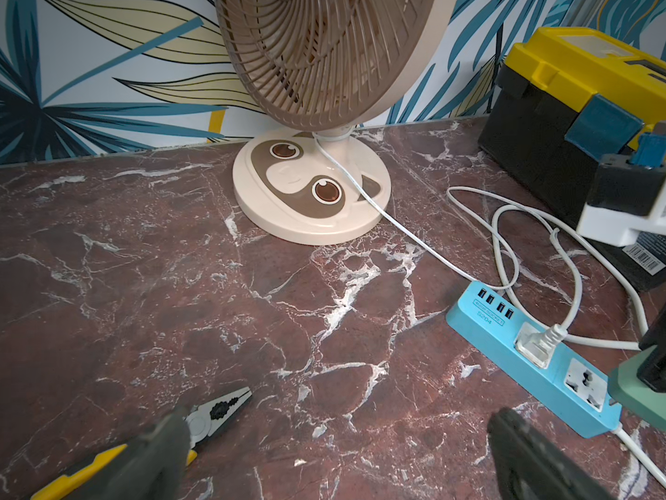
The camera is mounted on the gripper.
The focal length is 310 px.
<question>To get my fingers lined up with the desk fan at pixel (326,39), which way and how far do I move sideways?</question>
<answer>Left 9 millimeters.</answer>
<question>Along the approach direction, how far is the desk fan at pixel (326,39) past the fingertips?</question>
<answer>Approximately 229 millimeters.</answer>
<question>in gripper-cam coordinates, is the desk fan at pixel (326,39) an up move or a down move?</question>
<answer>Up.</answer>
